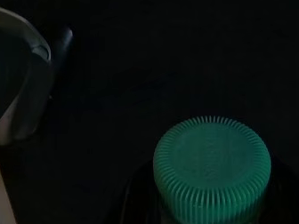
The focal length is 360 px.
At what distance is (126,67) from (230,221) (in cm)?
54.2

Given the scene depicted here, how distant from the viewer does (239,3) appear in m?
0.59

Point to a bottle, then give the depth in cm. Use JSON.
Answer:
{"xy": [213, 187], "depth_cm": 7.7}

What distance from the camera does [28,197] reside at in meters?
0.65

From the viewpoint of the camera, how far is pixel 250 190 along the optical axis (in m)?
0.08

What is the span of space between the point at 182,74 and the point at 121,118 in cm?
13.1

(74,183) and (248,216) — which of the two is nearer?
(248,216)

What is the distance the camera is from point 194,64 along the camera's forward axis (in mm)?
623

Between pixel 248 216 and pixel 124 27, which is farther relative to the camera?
pixel 124 27

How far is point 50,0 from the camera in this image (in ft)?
1.81

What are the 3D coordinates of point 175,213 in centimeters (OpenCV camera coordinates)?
(0.6, 2.3, 8.1)

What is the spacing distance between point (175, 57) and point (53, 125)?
23.6 centimetres

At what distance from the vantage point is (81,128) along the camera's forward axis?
628 mm

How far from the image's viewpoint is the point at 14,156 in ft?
2.06

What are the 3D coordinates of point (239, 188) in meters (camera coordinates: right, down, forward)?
(0.019, 0.017, 0.076)

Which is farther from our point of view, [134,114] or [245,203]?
[134,114]

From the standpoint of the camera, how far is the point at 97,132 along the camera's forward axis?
2.075ft

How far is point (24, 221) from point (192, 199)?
657mm
